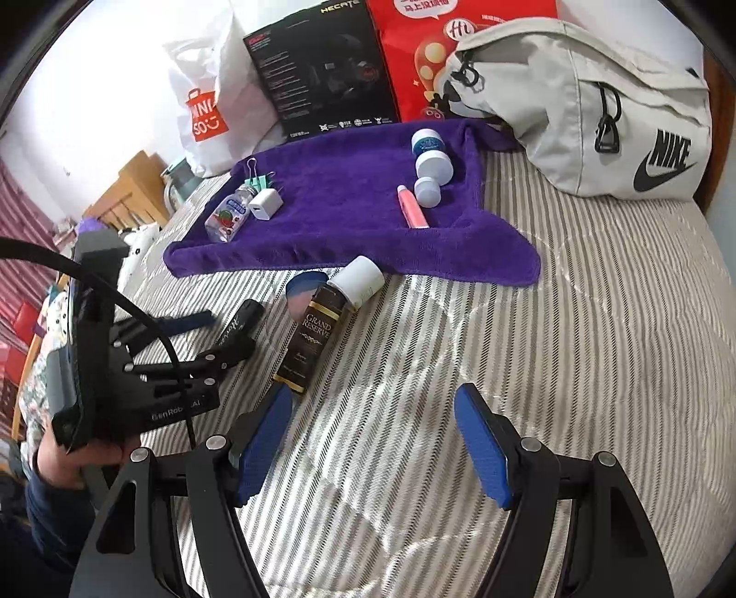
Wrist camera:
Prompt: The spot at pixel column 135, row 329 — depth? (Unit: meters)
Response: The depth is 0.168 m.

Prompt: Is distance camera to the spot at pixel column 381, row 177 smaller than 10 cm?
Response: No

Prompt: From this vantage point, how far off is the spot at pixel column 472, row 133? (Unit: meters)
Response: Its depth is about 0.249 m.

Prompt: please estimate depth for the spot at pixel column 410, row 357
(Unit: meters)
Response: Looks like 0.181 m.

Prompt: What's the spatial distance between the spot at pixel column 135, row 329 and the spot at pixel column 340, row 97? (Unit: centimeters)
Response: About 40.7 cm apart.

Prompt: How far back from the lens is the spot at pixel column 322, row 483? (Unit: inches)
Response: I'd estimate 5.9 in.

